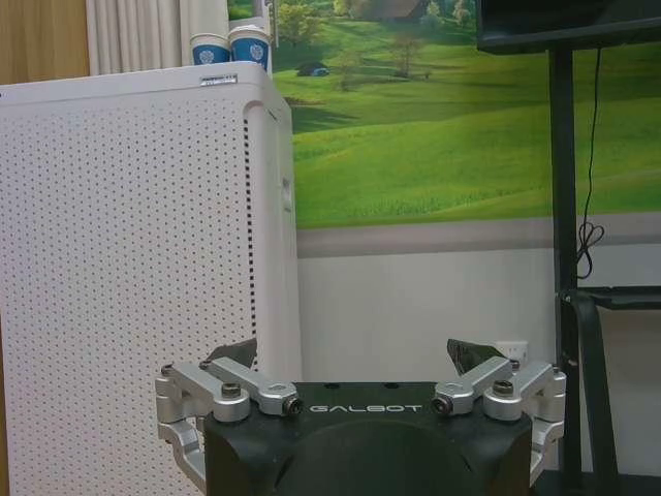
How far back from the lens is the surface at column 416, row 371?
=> about 1.168 m
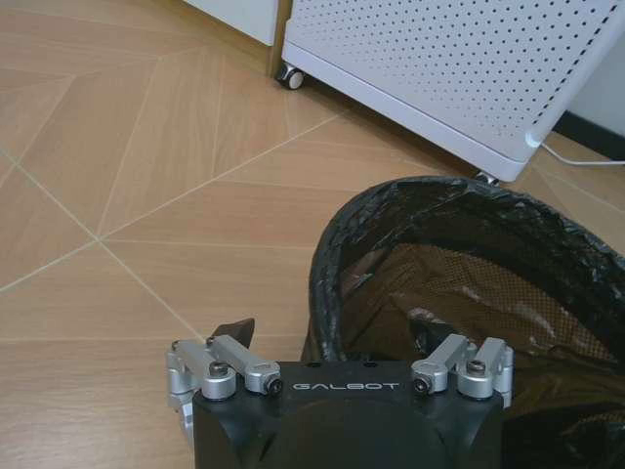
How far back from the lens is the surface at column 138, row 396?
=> about 0.389 m
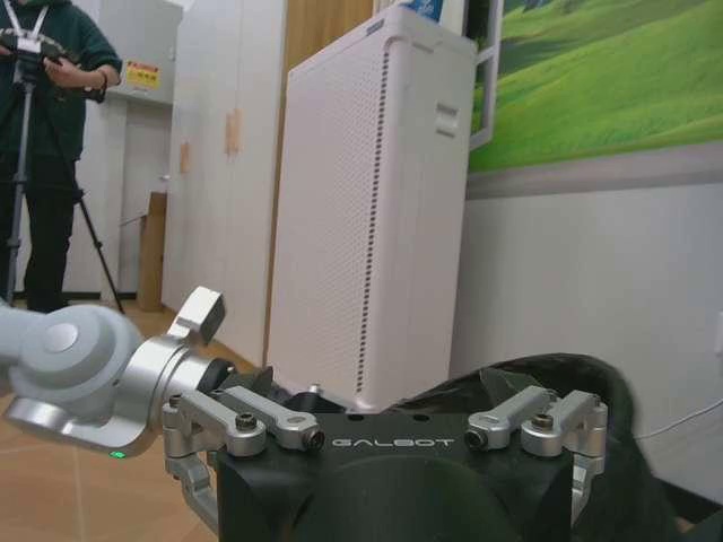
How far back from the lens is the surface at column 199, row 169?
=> about 2.147 m
